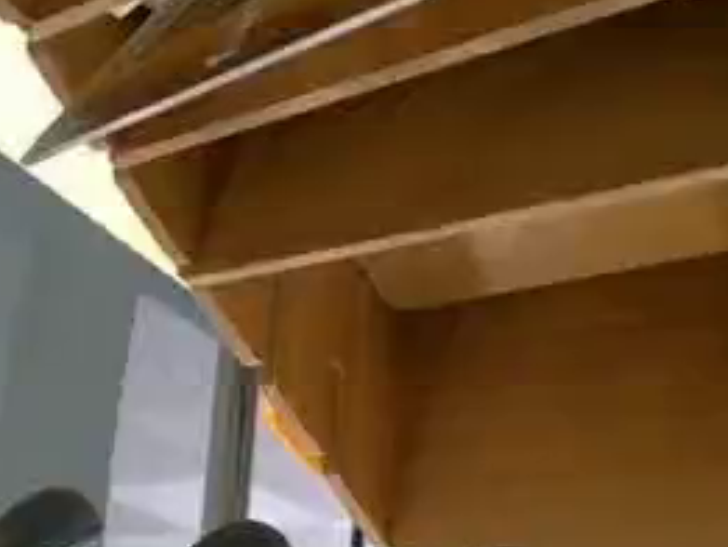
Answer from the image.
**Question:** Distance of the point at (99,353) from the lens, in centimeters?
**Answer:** 143.7 cm

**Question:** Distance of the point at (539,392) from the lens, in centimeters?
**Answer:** 24.4 cm

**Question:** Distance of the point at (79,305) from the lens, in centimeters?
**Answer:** 141.8 cm

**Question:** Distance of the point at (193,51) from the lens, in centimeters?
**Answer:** 13.7 cm

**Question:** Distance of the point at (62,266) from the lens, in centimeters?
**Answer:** 140.3 cm

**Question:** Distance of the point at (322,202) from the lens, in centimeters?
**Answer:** 19.5 cm

